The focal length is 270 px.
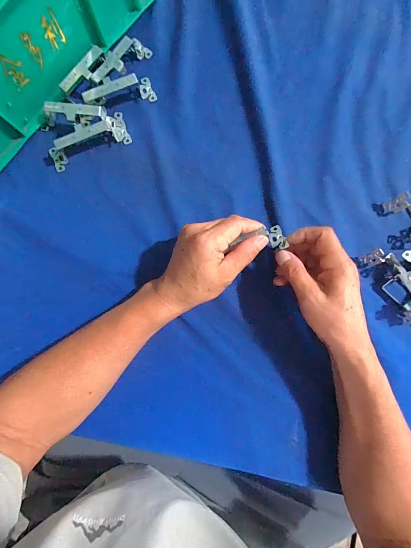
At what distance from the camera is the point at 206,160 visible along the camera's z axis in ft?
1.176

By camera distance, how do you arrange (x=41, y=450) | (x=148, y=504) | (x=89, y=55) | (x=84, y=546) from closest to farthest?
(x=84, y=546) < (x=148, y=504) < (x=41, y=450) < (x=89, y=55)

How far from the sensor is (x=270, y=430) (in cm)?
34.9

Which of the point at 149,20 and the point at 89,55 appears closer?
the point at 89,55

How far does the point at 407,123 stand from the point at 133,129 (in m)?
0.367

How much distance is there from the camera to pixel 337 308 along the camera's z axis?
0.898ft

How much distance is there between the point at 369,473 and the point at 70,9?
60.1 cm

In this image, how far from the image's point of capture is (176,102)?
1.192ft

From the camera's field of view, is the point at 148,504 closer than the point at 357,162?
Yes

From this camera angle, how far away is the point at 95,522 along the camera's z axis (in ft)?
0.724

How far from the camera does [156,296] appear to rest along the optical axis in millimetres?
295

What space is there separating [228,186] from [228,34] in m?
0.198

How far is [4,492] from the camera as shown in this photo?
215mm

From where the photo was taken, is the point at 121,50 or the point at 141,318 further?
the point at 121,50

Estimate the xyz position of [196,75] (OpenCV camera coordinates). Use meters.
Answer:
(-0.012, -0.265, 0.360)

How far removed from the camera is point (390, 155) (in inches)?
14.15

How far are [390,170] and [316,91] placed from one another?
14.5 centimetres

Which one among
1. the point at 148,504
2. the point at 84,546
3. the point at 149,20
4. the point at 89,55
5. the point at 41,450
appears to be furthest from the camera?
the point at 149,20

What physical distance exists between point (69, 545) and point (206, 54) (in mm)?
524

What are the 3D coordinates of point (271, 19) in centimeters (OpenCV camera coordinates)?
(8.8, -34.0, 36.1)

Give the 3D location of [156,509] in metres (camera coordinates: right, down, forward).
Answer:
(-0.043, 0.207, 0.237)

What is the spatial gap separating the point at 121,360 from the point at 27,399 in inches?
3.70

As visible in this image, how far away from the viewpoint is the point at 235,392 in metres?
0.353
